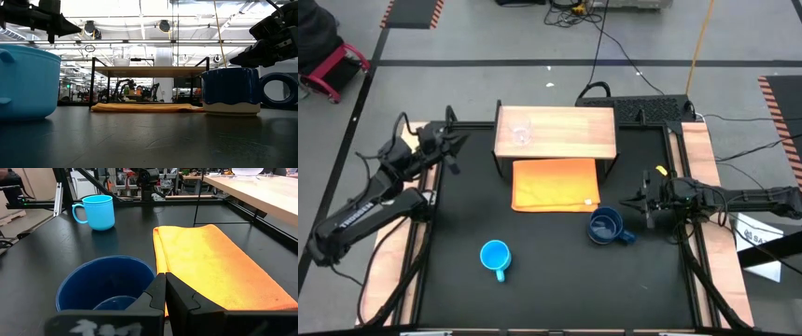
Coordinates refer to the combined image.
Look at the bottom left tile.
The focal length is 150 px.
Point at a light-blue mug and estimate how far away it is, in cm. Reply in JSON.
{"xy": [99, 212], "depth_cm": 43.6}
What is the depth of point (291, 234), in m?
0.412
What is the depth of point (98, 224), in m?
0.455
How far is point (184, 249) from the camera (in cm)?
37.1
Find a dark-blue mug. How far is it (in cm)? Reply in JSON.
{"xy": [106, 284], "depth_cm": 22.9}
